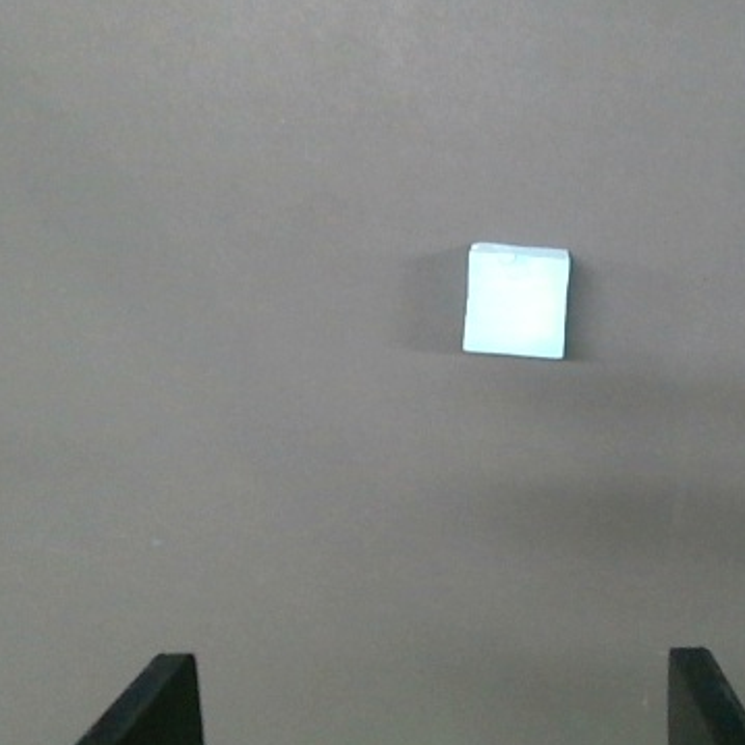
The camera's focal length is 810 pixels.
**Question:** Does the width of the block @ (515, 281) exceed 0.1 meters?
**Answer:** no

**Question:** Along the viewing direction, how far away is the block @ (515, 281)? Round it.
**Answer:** 0.46 meters from the camera.

